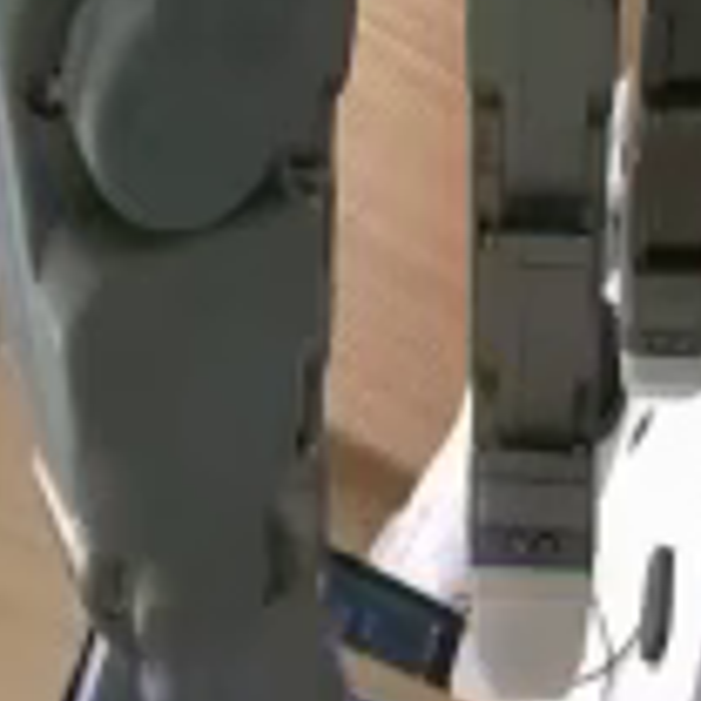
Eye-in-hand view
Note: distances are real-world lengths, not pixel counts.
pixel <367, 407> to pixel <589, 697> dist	1.92m.
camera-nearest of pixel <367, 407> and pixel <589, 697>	Pixel <589, 697>.
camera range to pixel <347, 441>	2.59m.
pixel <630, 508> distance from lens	0.73m.
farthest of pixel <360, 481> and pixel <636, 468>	Pixel <360, 481>.
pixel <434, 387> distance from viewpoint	2.60m.
